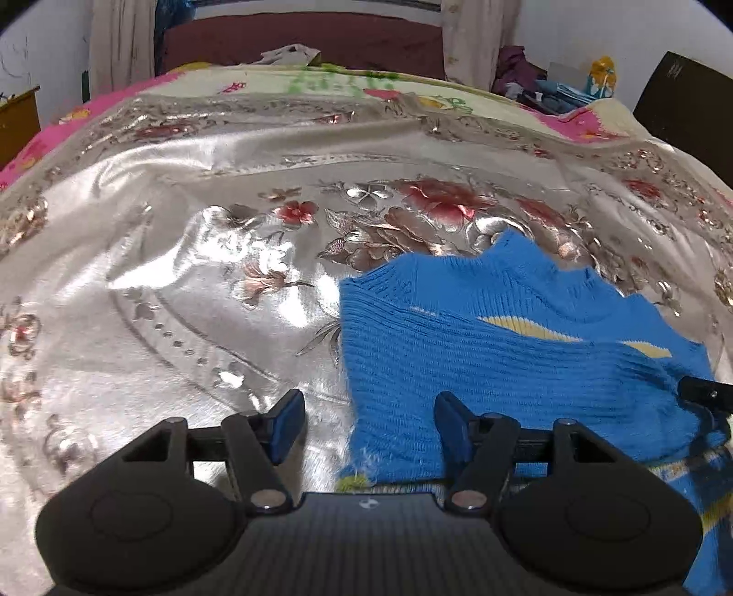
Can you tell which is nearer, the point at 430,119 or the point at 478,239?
the point at 478,239

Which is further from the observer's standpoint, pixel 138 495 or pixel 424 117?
pixel 424 117

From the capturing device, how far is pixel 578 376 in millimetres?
179

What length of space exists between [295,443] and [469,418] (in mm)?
91

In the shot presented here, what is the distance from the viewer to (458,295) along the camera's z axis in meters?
0.229

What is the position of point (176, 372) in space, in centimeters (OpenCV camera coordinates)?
(-10.7, 3.0, 16.7)

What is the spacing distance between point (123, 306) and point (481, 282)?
0.252 meters

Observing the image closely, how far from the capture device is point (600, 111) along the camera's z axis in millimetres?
840

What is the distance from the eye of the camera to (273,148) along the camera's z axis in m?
0.356

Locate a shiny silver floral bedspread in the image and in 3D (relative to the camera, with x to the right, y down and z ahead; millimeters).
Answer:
(183, 298), at (-124, -14, 204)

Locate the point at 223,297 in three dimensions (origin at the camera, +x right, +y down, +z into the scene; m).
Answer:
(-0.096, -0.014, 0.211)

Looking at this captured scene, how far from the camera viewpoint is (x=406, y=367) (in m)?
0.186

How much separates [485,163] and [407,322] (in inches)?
14.84

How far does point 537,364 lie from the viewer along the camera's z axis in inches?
7.30

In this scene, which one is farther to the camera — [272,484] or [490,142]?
[490,142]

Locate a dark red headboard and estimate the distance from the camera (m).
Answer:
(359, 42), 1.402 m

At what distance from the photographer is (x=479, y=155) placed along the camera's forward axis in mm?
482

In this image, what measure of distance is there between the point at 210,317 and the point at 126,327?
0.191 feet

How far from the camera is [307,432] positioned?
16.4 centimetres
